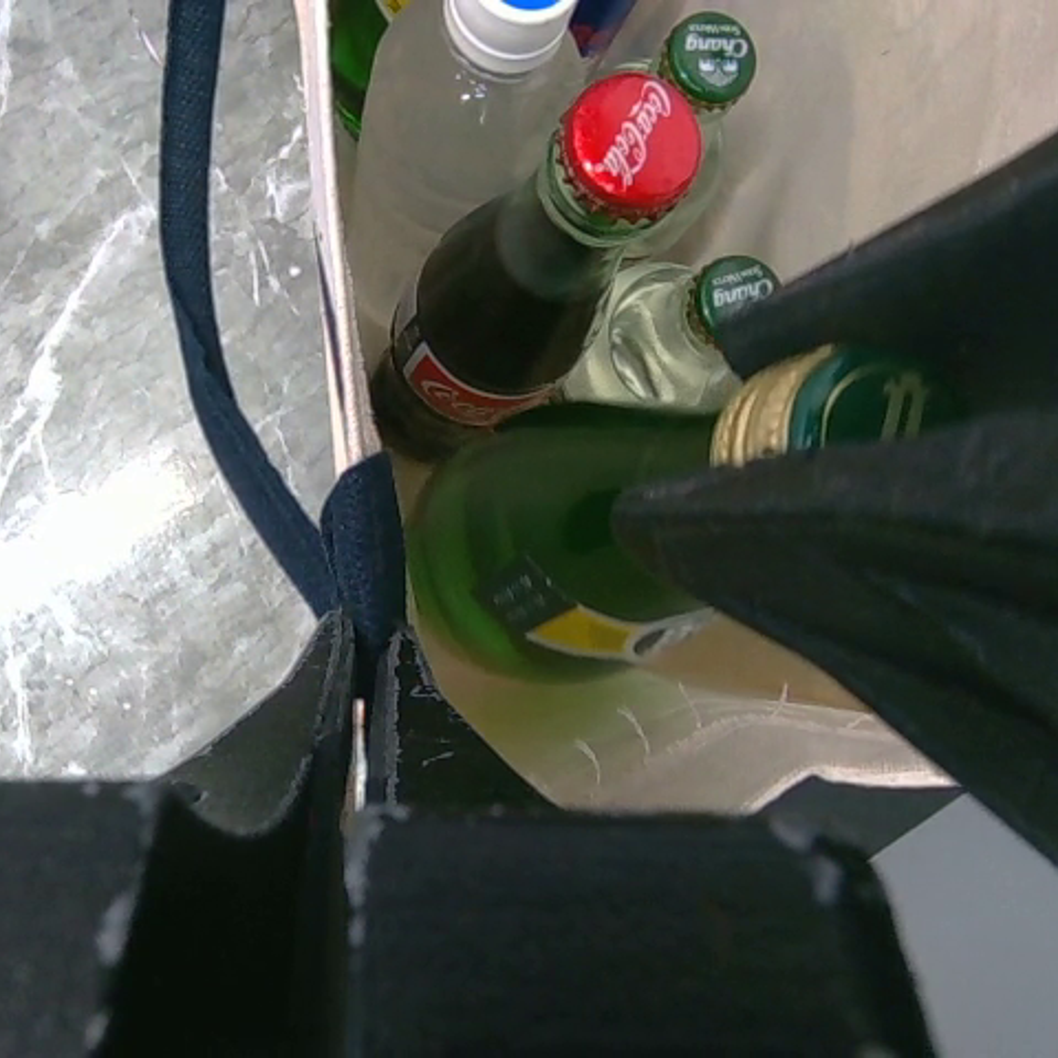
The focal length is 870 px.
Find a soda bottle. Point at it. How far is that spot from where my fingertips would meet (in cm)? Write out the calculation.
Where the fingertips would meet: pixel (376, 637), depth: about 14.9 cm
Soda bottle: pixel (490, 329), depth: about 22.6 cm
Ahead = object depth - fingertip depth = 22.6 - 14.9 = 7.7 cm
Right of the fingertips: about 2.7 cm
Down from the fingertips: about -7.1 cm
Straight-line distance = sqrt(ahead^2 + right^2 + down^2) = sqrt(7.7^2 + 2.7^2 + (-7.1)^2) = 10.8 cm
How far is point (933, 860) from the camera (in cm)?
42.2
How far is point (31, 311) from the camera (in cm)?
37.9
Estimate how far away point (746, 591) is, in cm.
10.3
